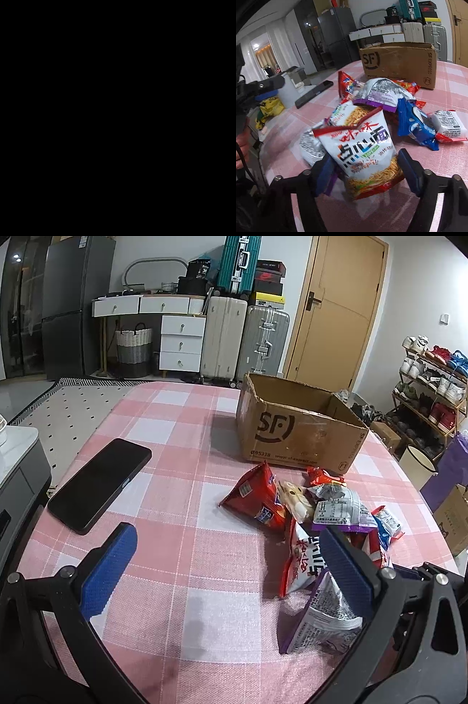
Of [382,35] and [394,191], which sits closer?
[394,191]

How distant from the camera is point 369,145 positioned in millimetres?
99

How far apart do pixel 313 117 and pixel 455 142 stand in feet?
1.142

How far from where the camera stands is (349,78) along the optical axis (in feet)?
0.893

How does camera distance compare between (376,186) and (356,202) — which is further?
(356,202)

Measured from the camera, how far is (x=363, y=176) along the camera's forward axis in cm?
9.4

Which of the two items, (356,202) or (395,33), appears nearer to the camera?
(356,202)

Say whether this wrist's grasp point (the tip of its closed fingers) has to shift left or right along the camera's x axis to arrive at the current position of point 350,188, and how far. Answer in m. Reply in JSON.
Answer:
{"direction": "left", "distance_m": 0.022}

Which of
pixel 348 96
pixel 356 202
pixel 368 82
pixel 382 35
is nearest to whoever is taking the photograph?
pixel 356 202

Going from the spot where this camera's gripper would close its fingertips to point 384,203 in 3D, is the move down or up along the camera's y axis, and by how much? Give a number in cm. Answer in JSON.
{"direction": "down", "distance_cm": 6.7}

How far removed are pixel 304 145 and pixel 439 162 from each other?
0.670ft

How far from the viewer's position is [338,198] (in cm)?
12.7

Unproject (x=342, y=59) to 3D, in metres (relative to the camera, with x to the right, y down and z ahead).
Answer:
(-0.300, -1.566, 2.734)

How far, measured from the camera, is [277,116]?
74.1 centimetres

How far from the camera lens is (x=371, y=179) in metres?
0.091

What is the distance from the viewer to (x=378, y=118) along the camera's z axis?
0.110 metres

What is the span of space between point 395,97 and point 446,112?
0.107m

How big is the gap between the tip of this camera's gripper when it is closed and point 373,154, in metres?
0.030

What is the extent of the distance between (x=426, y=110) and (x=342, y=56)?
2997mm

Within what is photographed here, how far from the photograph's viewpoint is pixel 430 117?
0.153 m

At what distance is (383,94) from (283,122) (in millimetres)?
394

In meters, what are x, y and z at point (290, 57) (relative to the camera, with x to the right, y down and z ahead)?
(-2.387, -2.217, 3.263)

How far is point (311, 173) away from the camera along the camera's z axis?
0.072 m

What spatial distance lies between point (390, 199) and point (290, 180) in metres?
0.119

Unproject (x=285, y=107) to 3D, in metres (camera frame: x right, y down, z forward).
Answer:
(-0.560, -0.081, 0.787)

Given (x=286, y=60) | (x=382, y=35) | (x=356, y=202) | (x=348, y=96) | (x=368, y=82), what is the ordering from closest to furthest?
(x=356, y=202)
(x=368, y=82)
(x=348, y=96)
(x=382, y=35)
(x=286, y=60)

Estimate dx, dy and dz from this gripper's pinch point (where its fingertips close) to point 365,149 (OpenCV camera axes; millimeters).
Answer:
(-6, -13, -27)
